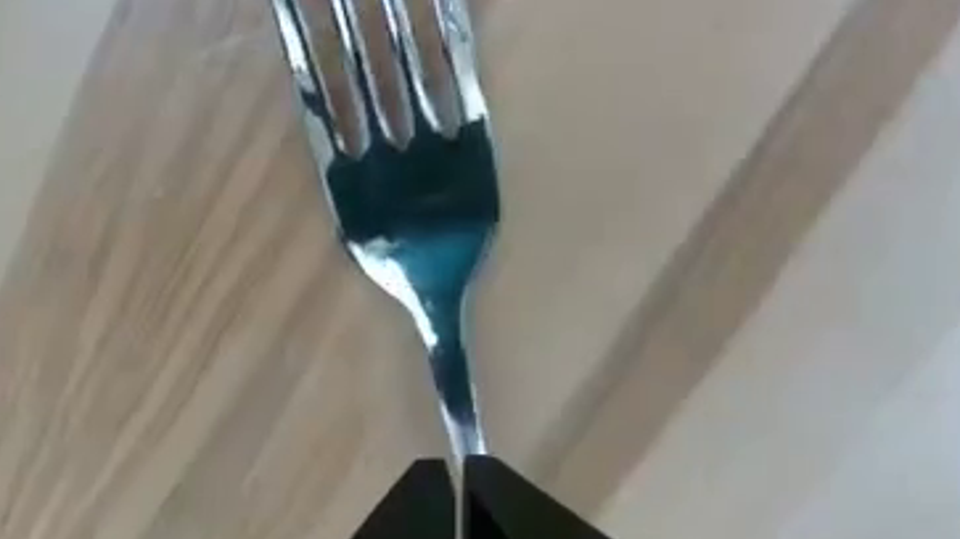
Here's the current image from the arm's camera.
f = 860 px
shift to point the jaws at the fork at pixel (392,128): left by 0.8 cm, up by 4.4 cm
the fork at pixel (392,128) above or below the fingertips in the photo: above
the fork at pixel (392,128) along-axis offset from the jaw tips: 2.2 cm
